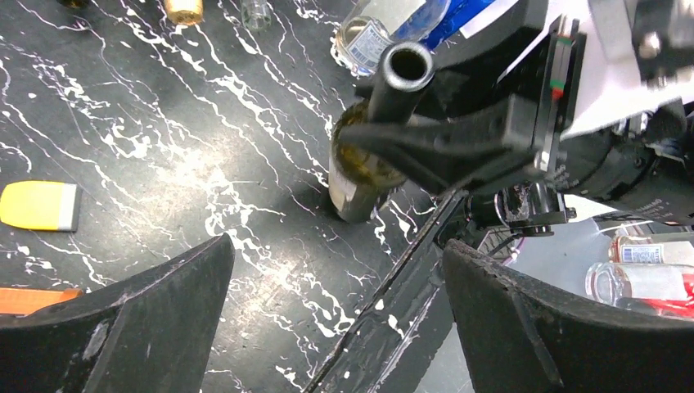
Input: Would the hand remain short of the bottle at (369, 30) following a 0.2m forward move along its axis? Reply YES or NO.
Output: YES
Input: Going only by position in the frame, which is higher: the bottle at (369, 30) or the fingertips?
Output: the bottle at (369, 30)
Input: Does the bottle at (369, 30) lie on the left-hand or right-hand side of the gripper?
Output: right
